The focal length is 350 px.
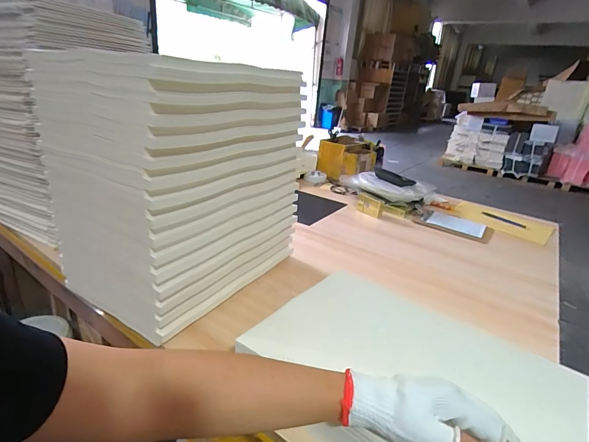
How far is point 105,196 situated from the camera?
0.492 metres

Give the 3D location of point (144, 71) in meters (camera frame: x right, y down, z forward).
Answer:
(-0.169, -0.169, 0.388)

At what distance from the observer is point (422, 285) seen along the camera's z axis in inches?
29.35

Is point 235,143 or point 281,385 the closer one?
point 281,385

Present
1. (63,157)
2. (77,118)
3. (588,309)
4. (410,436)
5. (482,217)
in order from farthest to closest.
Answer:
(588,309), (482,217), (63,157), (77,118), (410,436)

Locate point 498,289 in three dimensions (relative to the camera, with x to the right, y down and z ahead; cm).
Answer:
(44.2, 14.9, 75.1)

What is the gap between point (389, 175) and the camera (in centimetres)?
119.1

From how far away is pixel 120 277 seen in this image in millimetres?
537

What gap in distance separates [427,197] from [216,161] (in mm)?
924

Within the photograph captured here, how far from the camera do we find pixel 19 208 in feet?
2.578

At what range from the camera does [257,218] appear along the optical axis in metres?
0.650

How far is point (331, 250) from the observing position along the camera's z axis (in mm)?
854

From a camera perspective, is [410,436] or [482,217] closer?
[410,436]

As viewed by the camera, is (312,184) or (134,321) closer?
(134,321)

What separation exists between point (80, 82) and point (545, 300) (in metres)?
0.907

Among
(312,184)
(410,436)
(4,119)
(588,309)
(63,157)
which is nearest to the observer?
(410,436)

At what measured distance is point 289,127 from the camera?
0.658 m

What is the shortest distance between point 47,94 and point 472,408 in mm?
653

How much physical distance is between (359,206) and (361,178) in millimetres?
125

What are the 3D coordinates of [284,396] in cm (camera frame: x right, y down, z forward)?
(-1.0, 17.2, 34.0)

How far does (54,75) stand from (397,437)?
2.009 feet

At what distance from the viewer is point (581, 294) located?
2.171 metres

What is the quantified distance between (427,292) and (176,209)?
1.751ft
